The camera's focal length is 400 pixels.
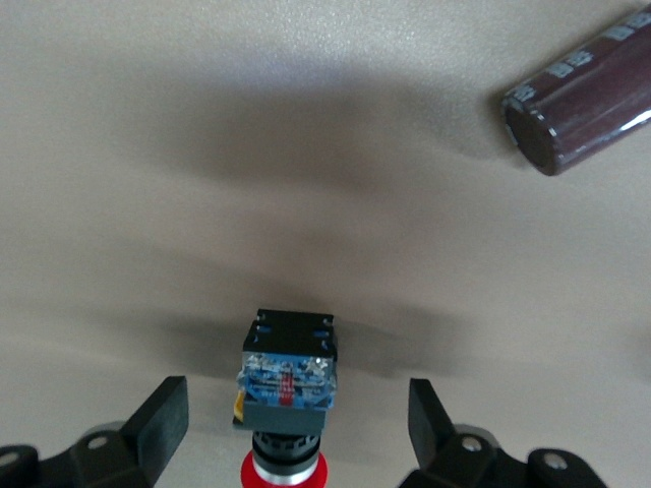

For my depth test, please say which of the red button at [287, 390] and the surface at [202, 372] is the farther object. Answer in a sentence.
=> That would be the surface at [202, 372].
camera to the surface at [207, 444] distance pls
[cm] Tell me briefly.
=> 19.6 centimetres, roughly.
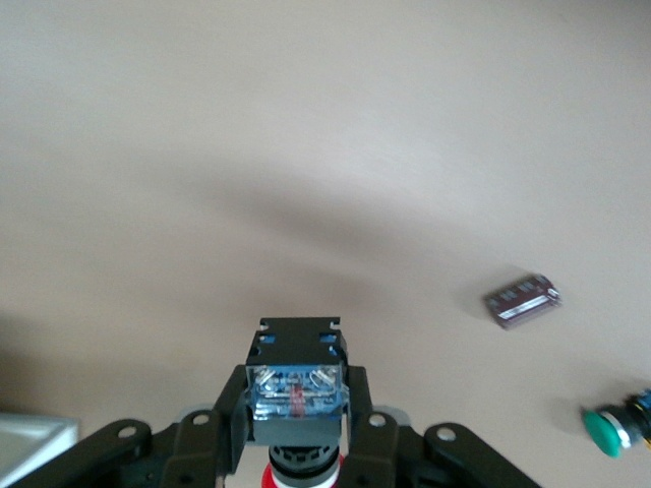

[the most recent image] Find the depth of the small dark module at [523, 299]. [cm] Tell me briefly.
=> Somewhere near 32.9 centimetres.
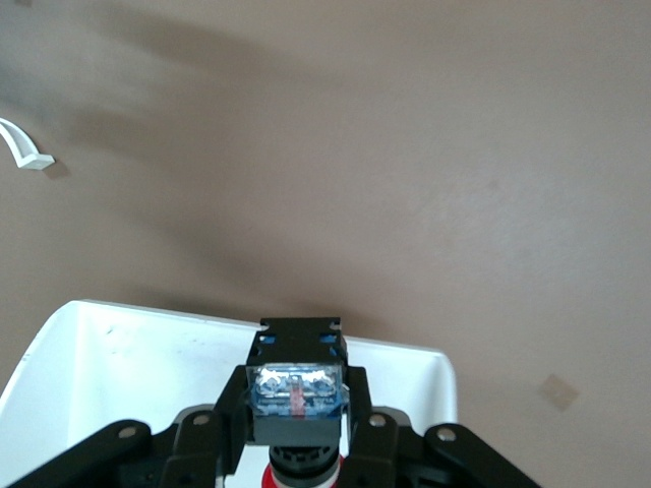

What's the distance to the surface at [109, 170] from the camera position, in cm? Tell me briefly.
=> Depth: 42.3 centimetres.
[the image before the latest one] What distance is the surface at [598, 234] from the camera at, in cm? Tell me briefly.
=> About 33.7 centimetres.
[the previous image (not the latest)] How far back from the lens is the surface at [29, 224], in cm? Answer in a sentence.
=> It's about 37.3 centimetres away.
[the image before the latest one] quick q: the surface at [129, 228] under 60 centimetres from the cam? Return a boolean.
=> true
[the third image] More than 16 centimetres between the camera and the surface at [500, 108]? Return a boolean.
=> true
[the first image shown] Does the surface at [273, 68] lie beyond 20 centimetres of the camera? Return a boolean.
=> false
